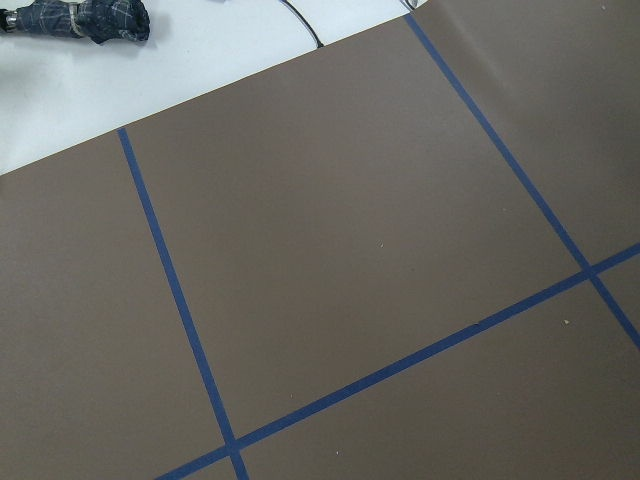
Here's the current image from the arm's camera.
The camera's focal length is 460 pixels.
The real-world distance between the spot at (5, 316) and the spot at (231, 166) is approximately 11.7 inches.
Looking at the spot at (295, 35) and the spot at (364, 264), the camera sits closer to the spot at (364, 264).
The estimated distance from the spot at (295, 35) to the spot at (613, 21) is 17.8 inches.
Seen from the camera, the spot at (7, 176) lies at a depth of 22.3 inches.
The spot at (613, 21) has a depth from the camera of 23.7 inches.
The spot at (201, 273) is at a depth of 20.1 inches.
